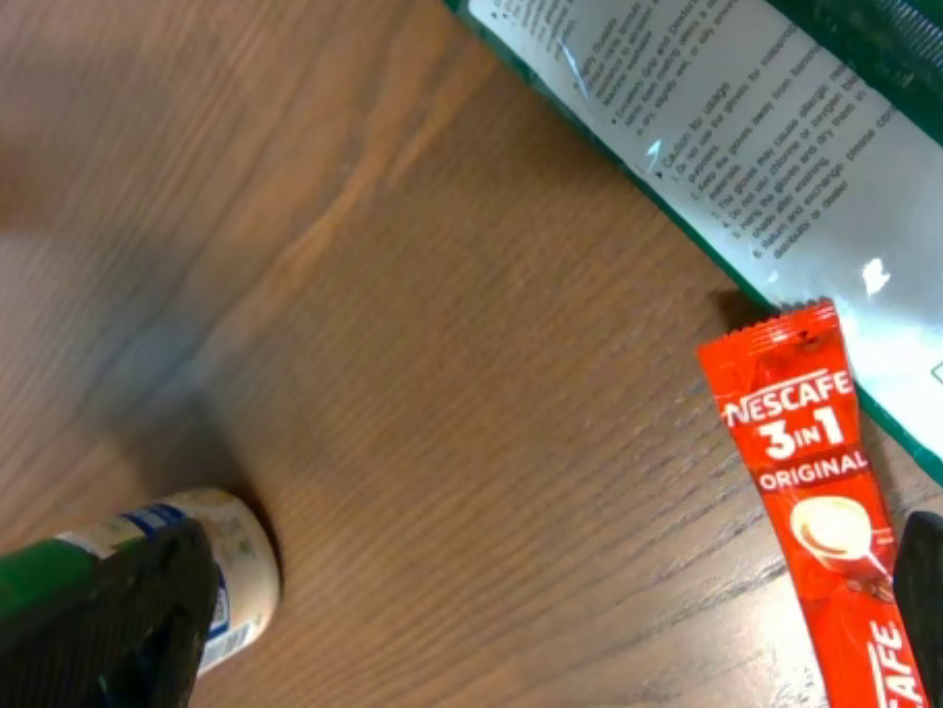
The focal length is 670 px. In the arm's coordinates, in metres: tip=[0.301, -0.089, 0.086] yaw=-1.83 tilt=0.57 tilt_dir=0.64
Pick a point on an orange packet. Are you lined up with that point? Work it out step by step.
Orange packet: at (778, 365)
Where the gripper would land: (708, 433)
Gap right in the image: about 0.019 m
Gap up in the image: about 0.022 m
Image right, in the arm's axes = (cos(yaw), sin(yaw)) = (cos(-1.83), sin(-1.83)) = (-0.256, -0.967)
Image up, in the arm's axes = (-sin(yaw), cos(yaw)) = (0.967, -0.256)
Move = gap right * image right + gap up * image up = 0.019 * (-0.256, -0.967) + 0.022 * (0.967, -0.256) = (0.016, -0.024) m
New position = tip + move = (0.301, -0.089) + (0.016, -0.024) = (0.317, -0.113) m
Length of the move = sqrt(0.016^2 + (-0.024)^2) = 0.029 m
Lined up (within 0.02 m)? 0.029 >= 0.02, so no
